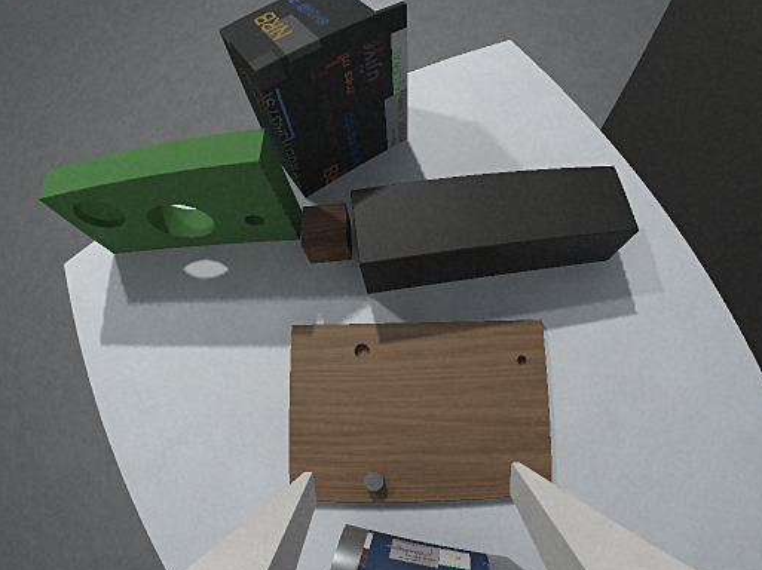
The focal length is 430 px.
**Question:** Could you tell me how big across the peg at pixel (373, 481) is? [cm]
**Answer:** 1.3 centimetres

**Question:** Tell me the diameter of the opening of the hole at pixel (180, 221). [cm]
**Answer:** 5.4 centimetres

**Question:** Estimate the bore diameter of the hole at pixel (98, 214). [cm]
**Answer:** 4.5 centimetres

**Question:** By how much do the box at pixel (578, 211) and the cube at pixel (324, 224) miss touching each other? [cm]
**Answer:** 0.6 centimetres

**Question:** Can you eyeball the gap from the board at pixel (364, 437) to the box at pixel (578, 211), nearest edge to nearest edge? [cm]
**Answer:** 2.4 centimetres

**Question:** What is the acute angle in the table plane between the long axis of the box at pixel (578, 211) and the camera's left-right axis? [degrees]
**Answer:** 8 degrees

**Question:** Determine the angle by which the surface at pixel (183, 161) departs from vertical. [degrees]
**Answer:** 90 degrees

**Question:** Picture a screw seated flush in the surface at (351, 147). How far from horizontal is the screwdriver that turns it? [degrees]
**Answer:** 0 degrees

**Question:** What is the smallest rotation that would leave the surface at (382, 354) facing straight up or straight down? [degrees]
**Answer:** 0 degrees

